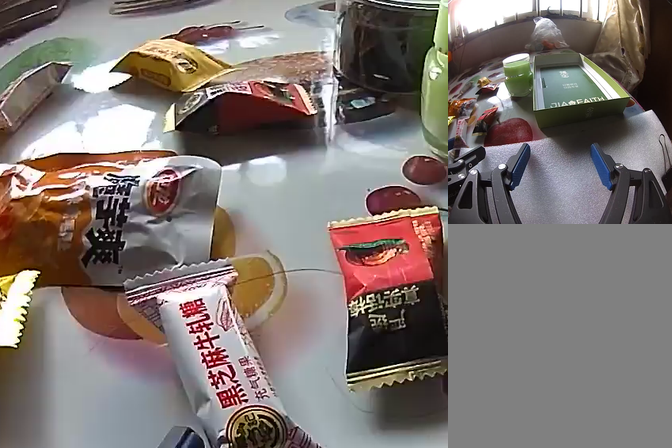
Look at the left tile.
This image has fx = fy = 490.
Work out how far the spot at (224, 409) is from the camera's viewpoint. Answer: About 4.2 in
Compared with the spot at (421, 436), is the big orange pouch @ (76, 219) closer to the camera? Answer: No
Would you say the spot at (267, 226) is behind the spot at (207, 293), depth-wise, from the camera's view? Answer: Yes
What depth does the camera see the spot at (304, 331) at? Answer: About 5.5 in
